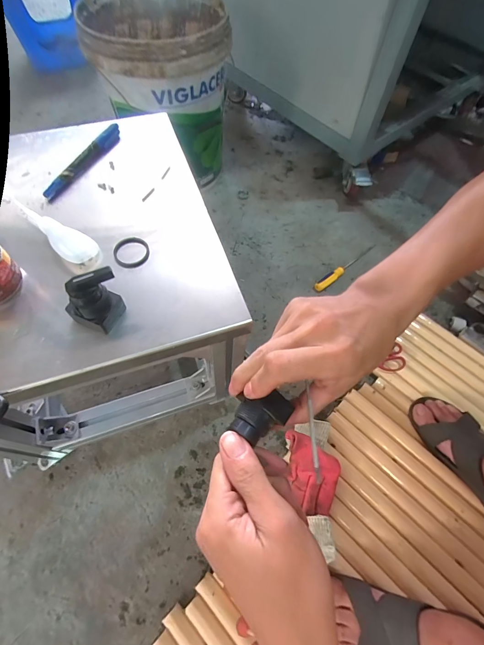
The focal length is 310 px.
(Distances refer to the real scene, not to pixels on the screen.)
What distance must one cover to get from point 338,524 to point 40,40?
1777 mm

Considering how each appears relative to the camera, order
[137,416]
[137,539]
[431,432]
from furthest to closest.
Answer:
1. [431,432]
2. [137,539]
3. [137,416]

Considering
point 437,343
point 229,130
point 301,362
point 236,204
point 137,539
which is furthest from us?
point 229,130

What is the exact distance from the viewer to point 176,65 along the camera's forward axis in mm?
576

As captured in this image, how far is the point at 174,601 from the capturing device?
459mm

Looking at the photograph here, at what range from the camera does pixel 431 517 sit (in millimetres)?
486

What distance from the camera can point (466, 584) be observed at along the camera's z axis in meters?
0.449

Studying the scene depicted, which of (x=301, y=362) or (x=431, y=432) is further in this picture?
(x=431, y=432)

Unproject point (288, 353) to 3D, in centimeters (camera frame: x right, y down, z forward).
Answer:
(2.9, 1.9, 19.3)

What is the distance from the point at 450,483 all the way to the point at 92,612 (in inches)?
23.12

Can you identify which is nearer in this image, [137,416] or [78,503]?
[137,416]

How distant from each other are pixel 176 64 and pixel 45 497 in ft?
2.630

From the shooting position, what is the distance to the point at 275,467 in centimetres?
22.5

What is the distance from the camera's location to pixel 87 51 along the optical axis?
1.941ft

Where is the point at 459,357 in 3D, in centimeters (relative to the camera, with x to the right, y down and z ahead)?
(45.7, 7.3, 65.1)

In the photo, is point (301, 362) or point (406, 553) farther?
point (406, 553)

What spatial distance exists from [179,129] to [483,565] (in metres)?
0.969

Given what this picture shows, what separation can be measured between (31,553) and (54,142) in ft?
1.969

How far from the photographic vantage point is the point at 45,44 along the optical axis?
1176 mm

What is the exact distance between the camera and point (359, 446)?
534 mm

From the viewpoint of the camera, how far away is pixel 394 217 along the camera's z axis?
88.8 centimetres

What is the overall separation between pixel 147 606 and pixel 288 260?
70.6cm

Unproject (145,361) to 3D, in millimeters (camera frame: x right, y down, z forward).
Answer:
(-84, 34, 269)
